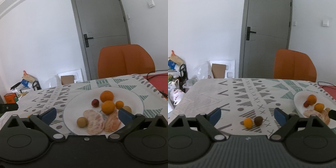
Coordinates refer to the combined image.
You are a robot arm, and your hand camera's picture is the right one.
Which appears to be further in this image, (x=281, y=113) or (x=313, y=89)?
(x=313, y=89)

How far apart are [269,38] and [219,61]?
3.144 ft

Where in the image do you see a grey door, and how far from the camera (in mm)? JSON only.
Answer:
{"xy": [266, 38], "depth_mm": 1537}

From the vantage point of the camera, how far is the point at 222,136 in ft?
0.194

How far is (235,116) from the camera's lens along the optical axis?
0.254 m

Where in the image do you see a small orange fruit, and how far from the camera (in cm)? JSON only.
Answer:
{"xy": [248, 122], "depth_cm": 22.7}

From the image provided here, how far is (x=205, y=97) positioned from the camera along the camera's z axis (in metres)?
0.318

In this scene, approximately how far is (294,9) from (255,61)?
1305mm

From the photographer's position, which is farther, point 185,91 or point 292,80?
point 185,91

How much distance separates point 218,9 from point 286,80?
1548 millimetres

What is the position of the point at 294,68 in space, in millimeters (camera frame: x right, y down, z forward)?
(385, -137, 813)

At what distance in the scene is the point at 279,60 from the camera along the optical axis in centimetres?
71.7

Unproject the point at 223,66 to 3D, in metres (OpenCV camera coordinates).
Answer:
(-0.483, -0.296, 1.587)

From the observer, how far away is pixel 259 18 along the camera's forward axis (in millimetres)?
1360

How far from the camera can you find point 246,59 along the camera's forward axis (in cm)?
164.2

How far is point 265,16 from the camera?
135.4 centimetres

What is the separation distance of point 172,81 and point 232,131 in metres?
1.574

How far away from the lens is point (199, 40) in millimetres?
1342

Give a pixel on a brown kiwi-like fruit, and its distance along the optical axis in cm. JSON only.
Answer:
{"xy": [258, 120], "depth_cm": 23.6}
